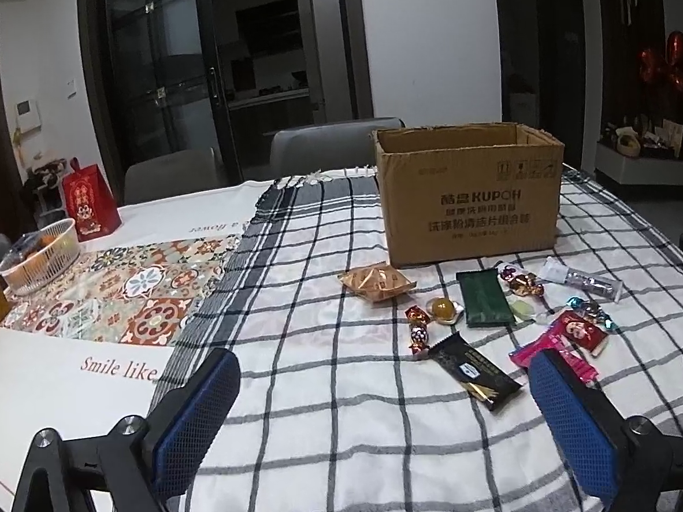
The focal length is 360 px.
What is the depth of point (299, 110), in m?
3.279
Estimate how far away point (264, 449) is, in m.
0.250
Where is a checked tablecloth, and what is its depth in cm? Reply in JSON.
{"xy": [330, 405], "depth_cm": 28.9}
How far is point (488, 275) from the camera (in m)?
0.413
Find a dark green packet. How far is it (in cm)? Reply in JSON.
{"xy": [482, 299], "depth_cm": 38.0}
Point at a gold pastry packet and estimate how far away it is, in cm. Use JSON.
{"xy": [380, 282], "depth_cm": 39.1}
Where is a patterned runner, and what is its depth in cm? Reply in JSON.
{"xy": [117, 285], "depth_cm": 49.5}
